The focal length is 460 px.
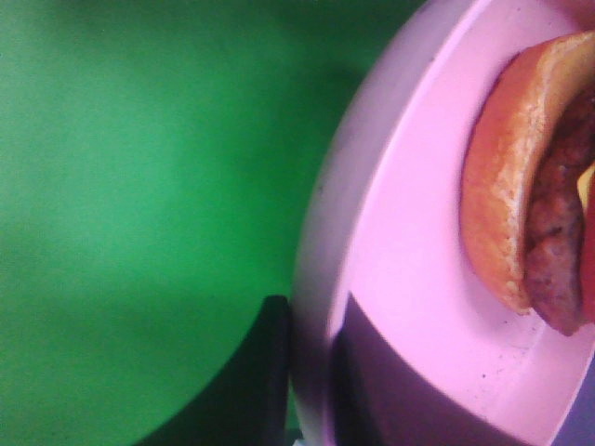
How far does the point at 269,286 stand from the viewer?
254mm

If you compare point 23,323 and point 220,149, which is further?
point 220,149

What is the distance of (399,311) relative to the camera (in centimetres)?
14.6

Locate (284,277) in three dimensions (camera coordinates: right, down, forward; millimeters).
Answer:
(-8, 40, 259)

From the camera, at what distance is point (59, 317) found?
190 millimetres

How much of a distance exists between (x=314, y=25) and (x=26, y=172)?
14.8 centimetres

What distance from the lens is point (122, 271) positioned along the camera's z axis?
0.202 m

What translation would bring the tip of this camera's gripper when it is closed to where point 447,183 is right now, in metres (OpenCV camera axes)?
(0.049, -0.039, 0.034)

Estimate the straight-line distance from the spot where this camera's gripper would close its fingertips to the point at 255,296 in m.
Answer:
0.133

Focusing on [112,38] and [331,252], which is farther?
[112,38]

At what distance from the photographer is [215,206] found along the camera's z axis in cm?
22.4

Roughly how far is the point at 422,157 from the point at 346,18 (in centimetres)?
13.6

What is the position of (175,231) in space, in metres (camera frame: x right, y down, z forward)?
(-0.056, 0.012, 0.213)

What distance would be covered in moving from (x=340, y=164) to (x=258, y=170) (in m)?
0.141

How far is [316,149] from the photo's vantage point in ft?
0.836

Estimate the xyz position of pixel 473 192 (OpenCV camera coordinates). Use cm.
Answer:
(6.0, -0.5, 15.8)

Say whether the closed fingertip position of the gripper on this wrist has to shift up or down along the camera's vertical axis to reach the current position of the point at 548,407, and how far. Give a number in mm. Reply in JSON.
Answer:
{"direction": "down", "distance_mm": 50}

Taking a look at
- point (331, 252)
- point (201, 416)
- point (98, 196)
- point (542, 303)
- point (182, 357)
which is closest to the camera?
point (201, 416)

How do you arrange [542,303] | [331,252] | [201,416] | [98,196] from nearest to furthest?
[201,416] < [331,252] < [542,303] < [98,196]

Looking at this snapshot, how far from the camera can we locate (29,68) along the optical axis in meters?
0.166

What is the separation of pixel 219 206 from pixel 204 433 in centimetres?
16.9

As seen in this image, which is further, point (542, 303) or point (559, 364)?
point (559, 364)

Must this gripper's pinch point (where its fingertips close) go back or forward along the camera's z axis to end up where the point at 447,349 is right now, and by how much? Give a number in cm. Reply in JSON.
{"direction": "forward", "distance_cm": 4.6}

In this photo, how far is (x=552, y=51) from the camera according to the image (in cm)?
14.5

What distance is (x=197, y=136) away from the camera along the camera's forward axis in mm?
210

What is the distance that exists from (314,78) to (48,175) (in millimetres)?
134
